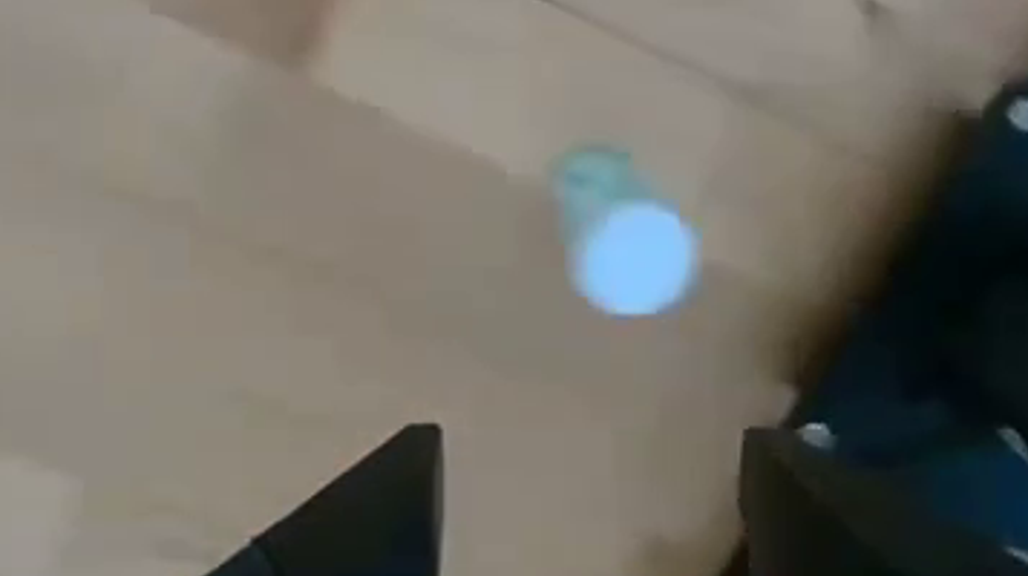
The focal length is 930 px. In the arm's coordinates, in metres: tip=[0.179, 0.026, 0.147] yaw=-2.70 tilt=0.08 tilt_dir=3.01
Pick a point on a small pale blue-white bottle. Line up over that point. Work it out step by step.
Small pale blue-white bottle: pixel (629, 240)
Where the gripper would land: (520, 134)
Gap right in the image ≈ 0.020 m
Gap up in the image ≈ -0.011 m
Image right, in the arm's axes = (cos(yaw), sin(yaw)) = (cos(-2.70), sin(-2.70)) = (-0.904, -0.427)
Image up, in the arm's axes = (-sin(yaw), cos(yaw)) = (0.427, -0.904)
Move = gap right × image right + gap up × image up = 0.020 × (-0.904, -0.427) + (-0.011) × (0.427, -0.904) = (-0.023, 0.001) m
New position = tip + move = (0.179, 0.026) + (-0.023, 0.001) = (0.156, 0.027) m
Length of the move = √((-0.023)² + 0.001²) = 0.023 m
Lined up before the move (within 0.02 m)? 0.023 ≥ 0.02, so no
